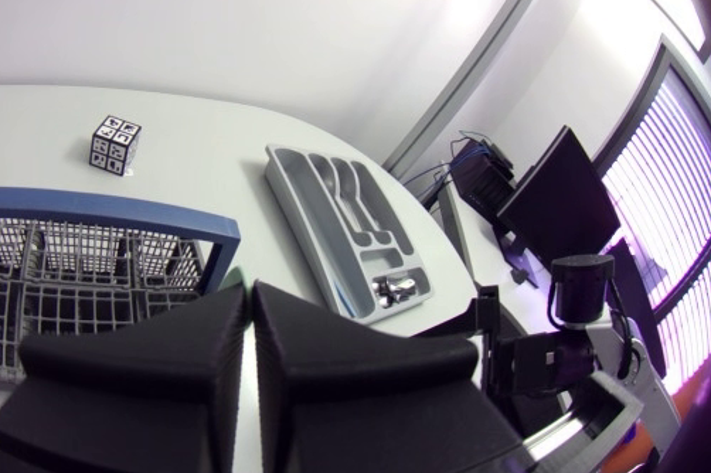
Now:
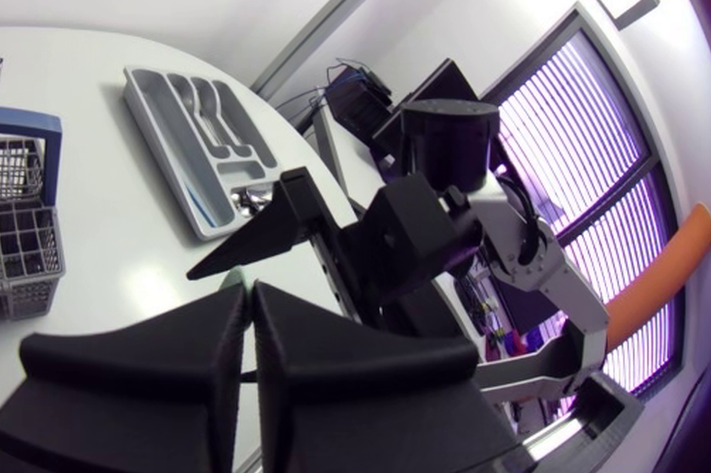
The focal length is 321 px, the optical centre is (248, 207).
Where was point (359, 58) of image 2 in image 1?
[479, 128]
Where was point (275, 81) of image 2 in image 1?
[406, 160]
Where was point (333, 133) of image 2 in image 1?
[460, 213]
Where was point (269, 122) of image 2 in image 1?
[405, 206]
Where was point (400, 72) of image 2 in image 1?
[518, 142]
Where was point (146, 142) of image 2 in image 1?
[289, 225]
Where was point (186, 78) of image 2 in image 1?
[326, 159]
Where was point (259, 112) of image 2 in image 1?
[396, 195]
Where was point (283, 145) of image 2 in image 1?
[419, 230]
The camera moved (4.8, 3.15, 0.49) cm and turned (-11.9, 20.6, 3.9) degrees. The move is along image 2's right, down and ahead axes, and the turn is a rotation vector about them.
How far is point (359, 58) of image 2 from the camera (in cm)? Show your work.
Match in image 1: (479, 128)
Lens distortion: too large to triangulate
Depth: about 167.6 cm
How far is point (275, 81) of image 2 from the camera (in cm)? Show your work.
Match in image 1: (406, 160)
Lens distortion: too large to triangulate
Depth: about 93.9 cm
